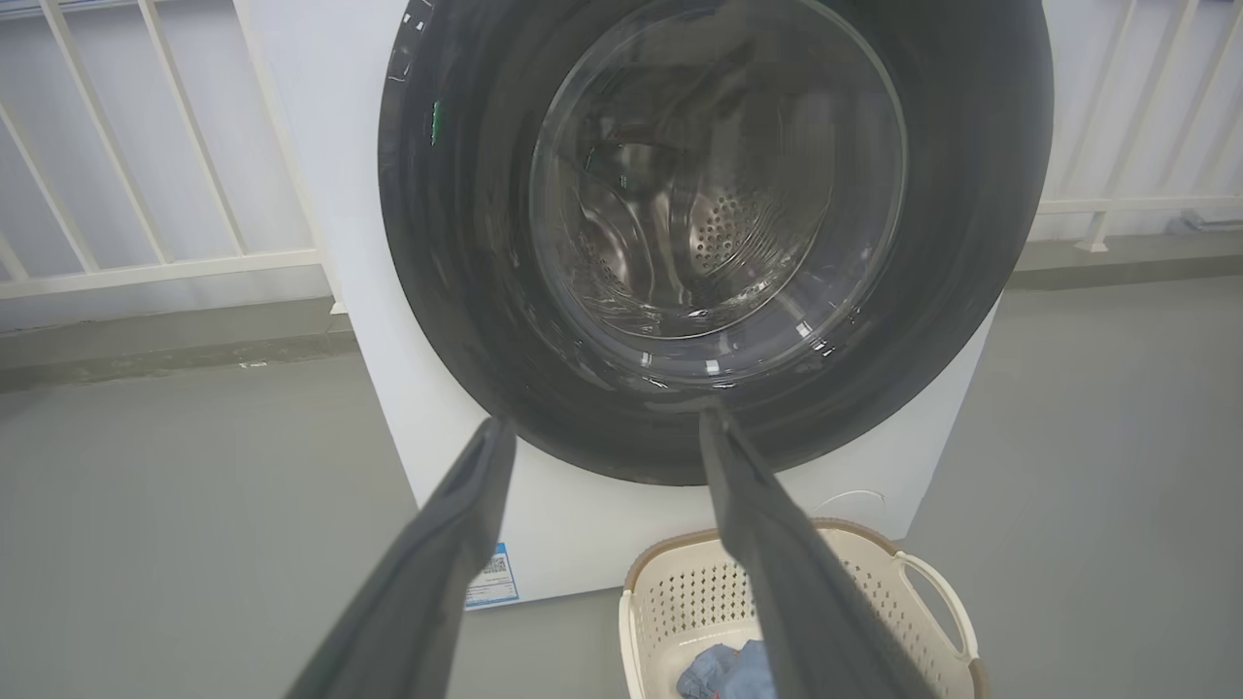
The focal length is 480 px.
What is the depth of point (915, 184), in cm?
34.8
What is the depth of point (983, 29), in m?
0.289
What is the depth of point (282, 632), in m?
0.541
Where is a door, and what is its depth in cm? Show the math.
Location: (455, 242)
Edges: (389, 243), (1024, 243)
Span in the image = 1024 - 389 = 635 px
True span ≈ 46.3 cm
Distance = focal length · true span / span in the image = 480 · 46.3 / 635 = 35.0 cm
